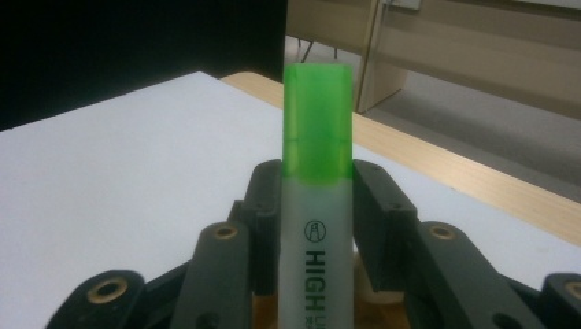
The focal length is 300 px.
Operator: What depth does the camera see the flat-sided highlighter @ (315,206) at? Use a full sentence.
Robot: From where the picture was taken, the flat-sided highlighter @ (315,206) is about 3.4 in away.
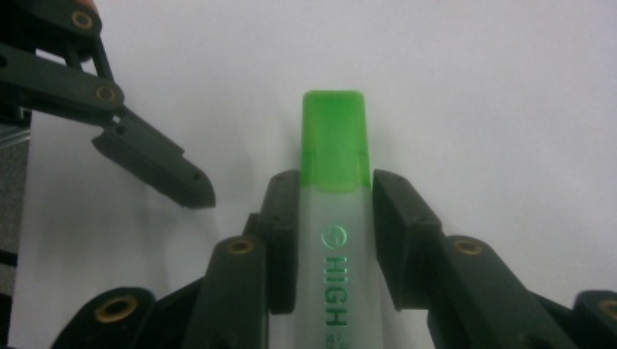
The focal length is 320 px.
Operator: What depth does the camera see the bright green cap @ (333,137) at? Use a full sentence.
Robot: From where the picture was taken, the bright green cap @ (333,137) is about 3.6 in away.
